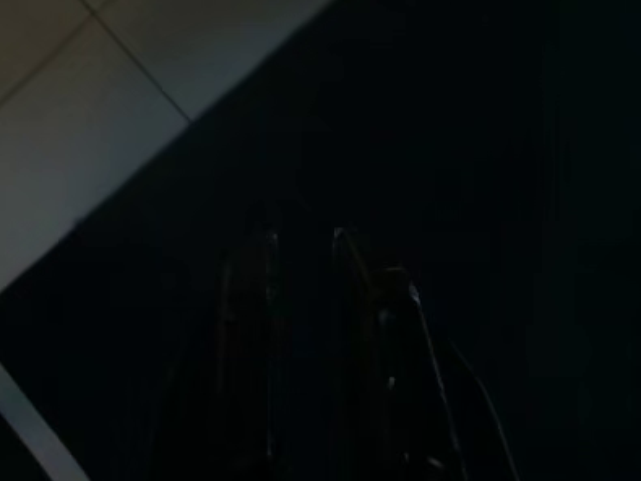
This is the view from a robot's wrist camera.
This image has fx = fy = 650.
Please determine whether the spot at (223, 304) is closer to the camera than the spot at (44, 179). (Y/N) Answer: Y
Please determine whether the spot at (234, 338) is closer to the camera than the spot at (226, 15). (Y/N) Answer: Y
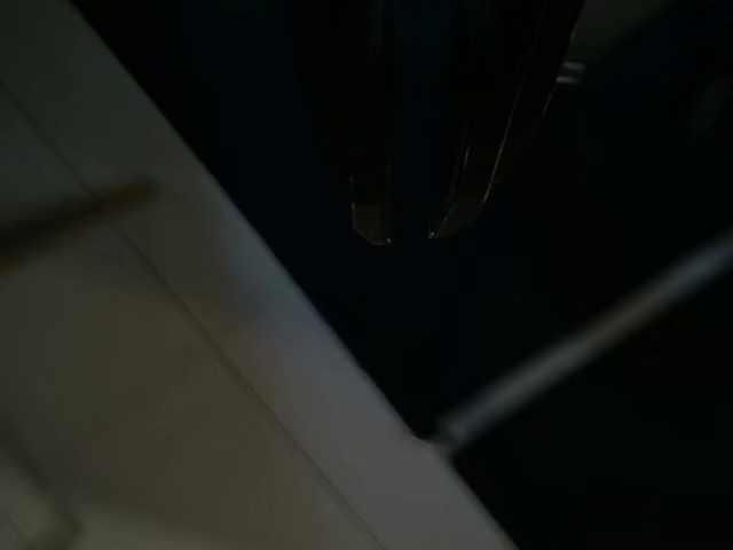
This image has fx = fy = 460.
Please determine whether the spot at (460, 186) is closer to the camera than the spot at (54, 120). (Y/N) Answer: Y
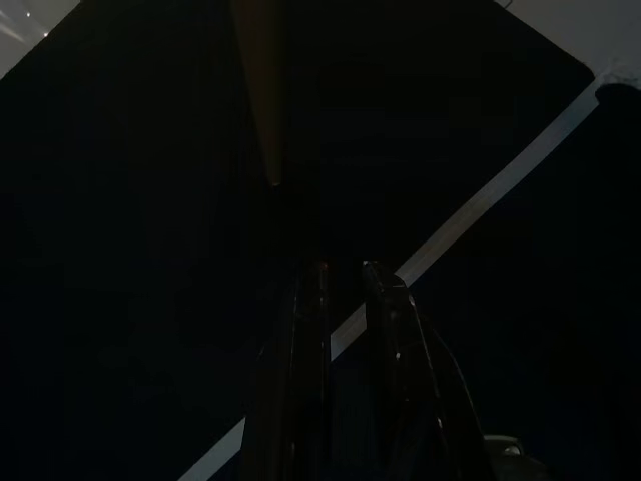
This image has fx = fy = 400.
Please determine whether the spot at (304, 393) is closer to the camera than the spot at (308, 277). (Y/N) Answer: Y
